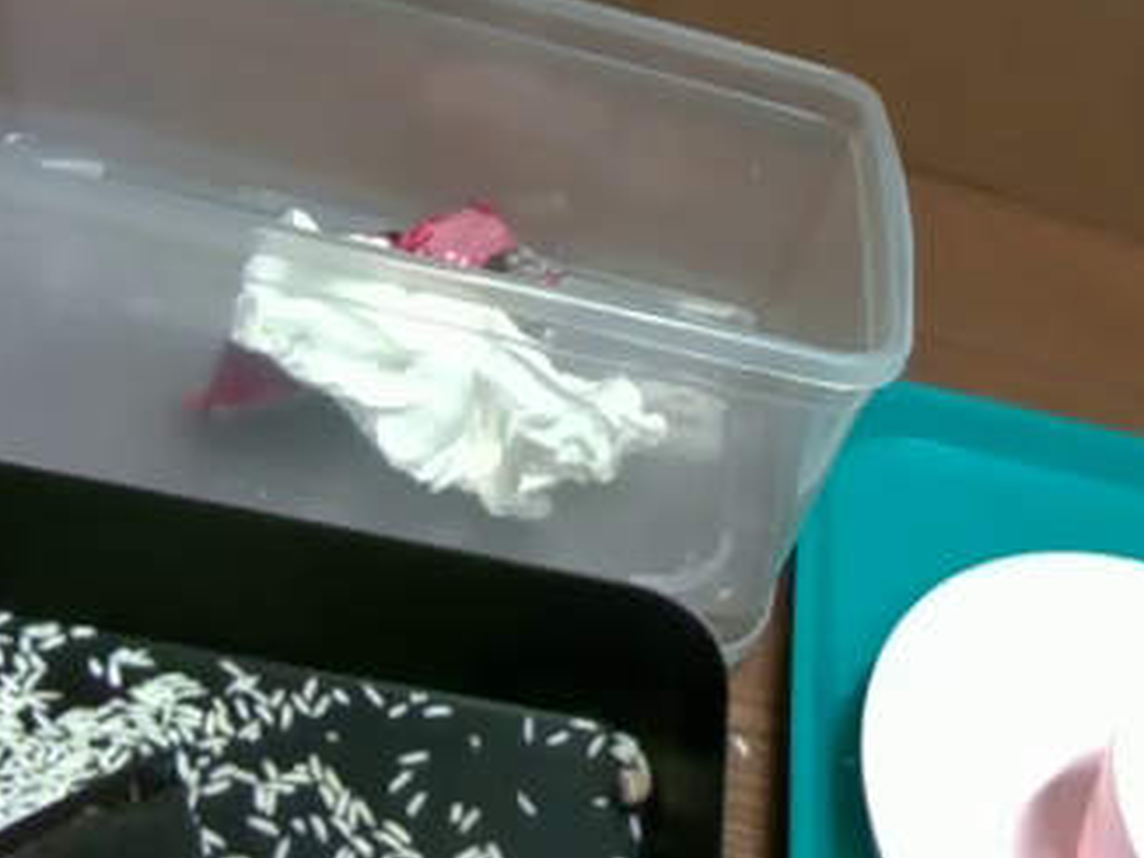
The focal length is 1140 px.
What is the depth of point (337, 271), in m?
0.24
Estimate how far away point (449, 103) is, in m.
0.40
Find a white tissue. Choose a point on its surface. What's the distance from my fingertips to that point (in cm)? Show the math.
Where the fingertips would meet: at (733, 828), depth: about 9.5 cm
White tissue: at (498, 425), depth: about 27.1 cm
Ahead = object depth - fingertip depth = 27.1 - 9.5 = 17.6 cm
Right of the fingertips: about -5.8 cm
Down from the fingertips: about -3.4 cm
Straight-line distance = sqrt(ahead^2 + right^2 + down^2) = sqrt(17.6^2 + (-5.8)^2 + (-3.4)^2) = 18.8 cm
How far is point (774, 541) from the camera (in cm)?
29.3
